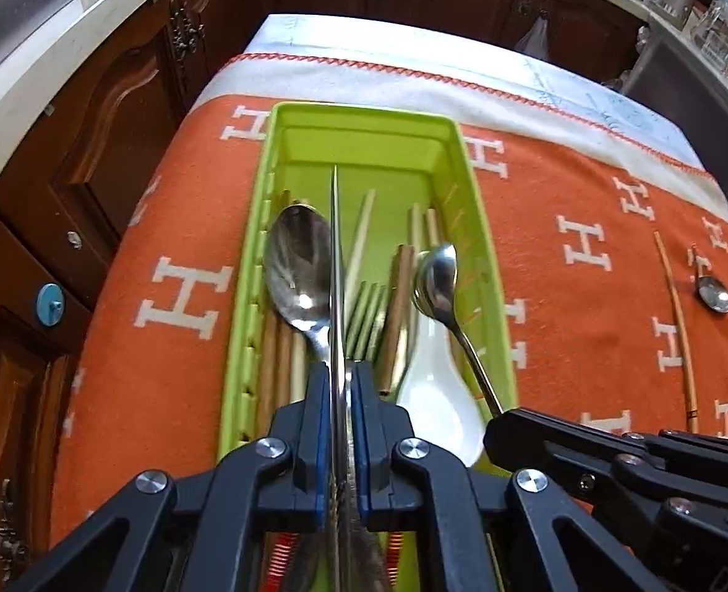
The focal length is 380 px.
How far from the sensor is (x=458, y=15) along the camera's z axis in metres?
0.75

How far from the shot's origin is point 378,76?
314 millimetres

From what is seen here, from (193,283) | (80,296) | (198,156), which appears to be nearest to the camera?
(193,283)

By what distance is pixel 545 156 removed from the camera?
295 mm

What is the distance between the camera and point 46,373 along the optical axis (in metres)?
0.24

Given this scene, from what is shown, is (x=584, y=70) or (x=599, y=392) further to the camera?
(x=584, y=70)

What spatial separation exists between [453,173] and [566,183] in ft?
0.45

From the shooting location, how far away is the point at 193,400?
6.75 inches

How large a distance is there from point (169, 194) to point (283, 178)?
80 mm

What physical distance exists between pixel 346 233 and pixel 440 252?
9.4 centimetres

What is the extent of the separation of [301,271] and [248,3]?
2.929 ft

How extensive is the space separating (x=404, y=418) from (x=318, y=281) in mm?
100

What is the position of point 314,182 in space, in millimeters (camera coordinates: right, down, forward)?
(-32, -74, 242)

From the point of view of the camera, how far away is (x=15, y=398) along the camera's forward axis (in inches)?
7.70

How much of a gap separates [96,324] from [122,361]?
0.149 ft

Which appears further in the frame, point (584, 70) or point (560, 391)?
point (584, 70)

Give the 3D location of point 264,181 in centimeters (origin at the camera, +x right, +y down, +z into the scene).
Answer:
(-5.1, -5.9, 18.5)

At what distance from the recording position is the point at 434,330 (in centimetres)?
18.4

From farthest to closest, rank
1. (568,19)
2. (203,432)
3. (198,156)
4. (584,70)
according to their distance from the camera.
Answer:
(584,70)
(568,19)
(198,156)
(203,432)

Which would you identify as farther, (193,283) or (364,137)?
(364,137)

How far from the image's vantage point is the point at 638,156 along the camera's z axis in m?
0.34

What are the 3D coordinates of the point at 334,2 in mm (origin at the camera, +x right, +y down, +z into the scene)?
(-54, -704, 714)

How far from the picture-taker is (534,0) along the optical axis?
0.68 m
